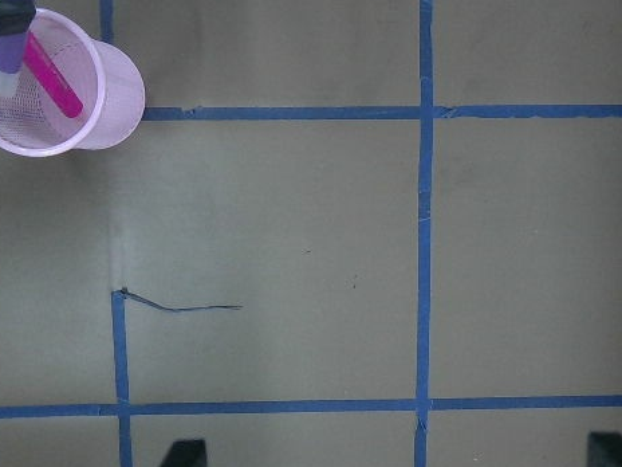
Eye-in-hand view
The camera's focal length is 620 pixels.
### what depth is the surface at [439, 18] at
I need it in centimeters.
47.4 centimeters

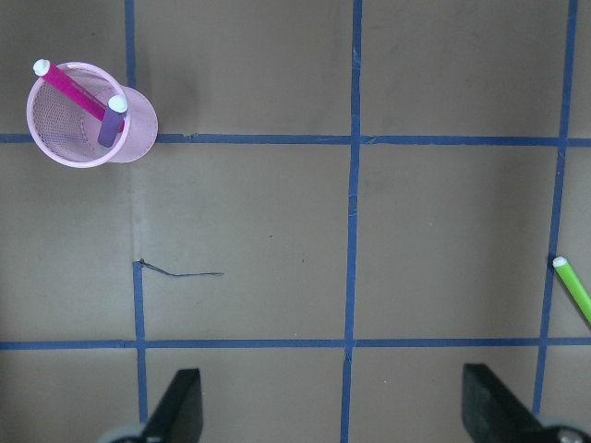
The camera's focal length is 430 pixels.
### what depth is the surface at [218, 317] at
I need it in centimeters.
50.5 centimeters

